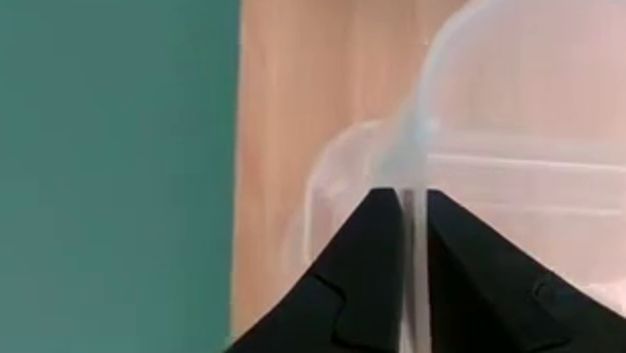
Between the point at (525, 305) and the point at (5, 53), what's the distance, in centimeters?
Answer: About 39 centimeters.
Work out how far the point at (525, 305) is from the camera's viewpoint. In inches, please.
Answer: Its depth is about 3 inches.
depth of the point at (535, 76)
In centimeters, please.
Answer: It's roughly 15 centimeters from the lens.
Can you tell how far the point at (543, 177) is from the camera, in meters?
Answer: Estimated at 0.17 meters.
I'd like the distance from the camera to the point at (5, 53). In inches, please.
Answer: Estimated at 15 inches.
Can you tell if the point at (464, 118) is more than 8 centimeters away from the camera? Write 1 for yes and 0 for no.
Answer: 1
